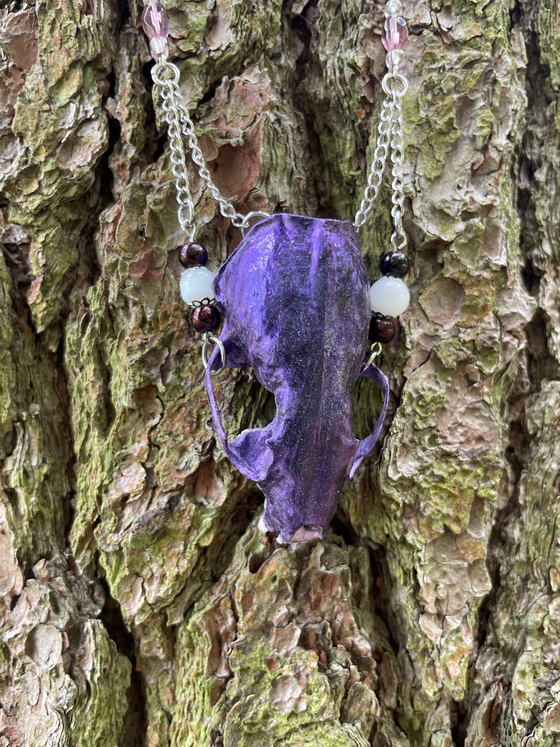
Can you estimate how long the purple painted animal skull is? 7 cm.
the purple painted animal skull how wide 3 cm.
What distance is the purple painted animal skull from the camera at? 15 cm.
